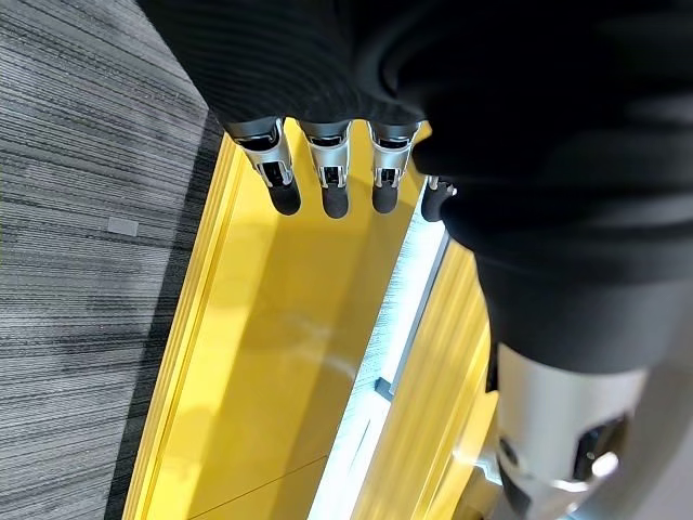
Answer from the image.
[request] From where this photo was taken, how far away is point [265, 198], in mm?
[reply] approximately 418 mm
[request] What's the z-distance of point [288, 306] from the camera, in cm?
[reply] approximately 49.6 cm
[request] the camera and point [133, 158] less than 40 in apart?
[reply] yes
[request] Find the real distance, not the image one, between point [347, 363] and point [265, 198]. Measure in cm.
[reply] approximately 36.6 cm
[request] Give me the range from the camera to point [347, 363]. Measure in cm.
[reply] approximately 65.5 cm
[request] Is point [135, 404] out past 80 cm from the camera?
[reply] no
